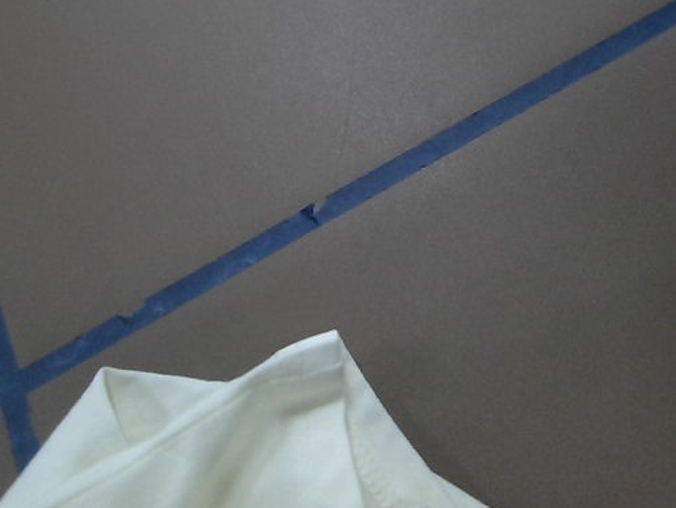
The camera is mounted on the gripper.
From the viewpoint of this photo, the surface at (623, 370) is 7.9 inches away.
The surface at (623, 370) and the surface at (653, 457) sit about 1.0 inches from each other.
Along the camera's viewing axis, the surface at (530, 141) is 9.3 inches out.
